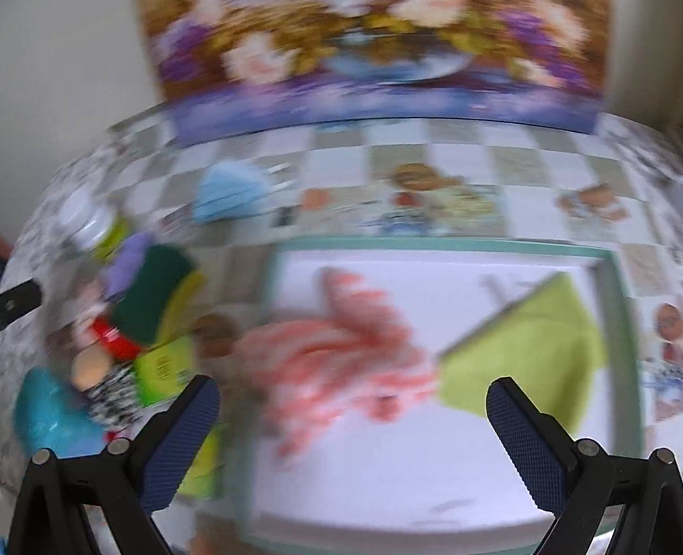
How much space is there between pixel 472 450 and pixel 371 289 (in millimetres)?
141

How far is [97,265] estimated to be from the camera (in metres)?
0.331

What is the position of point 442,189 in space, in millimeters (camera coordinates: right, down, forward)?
(97, -85, 292)

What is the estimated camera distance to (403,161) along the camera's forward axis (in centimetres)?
31.6

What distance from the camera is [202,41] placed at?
11.25 inches

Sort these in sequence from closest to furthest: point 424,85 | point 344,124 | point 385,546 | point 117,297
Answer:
point 385,546 → point 117,297 → point 424,85 → point 344,124

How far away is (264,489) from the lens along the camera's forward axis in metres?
0.195

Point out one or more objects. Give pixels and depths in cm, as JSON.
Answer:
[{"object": "white tray", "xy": [450, 246], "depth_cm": 24.1}, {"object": "lime cloth", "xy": [528, 355], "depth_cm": 20.0}, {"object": "pink knit cloth", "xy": [345, 355], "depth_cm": 19.2}]

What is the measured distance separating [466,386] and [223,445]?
190mm

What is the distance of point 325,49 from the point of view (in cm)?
29.6

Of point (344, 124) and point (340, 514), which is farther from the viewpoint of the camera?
point (344, 124)

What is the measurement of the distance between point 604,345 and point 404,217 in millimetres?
213

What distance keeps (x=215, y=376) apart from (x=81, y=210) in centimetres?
21.2

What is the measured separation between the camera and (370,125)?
35.1cm

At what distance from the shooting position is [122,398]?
21.0cm

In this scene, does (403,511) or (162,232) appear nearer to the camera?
(403,511)

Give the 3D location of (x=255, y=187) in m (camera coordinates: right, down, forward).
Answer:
(-0.081, -0.085, 0.289)

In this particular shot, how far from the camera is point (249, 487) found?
0.182m
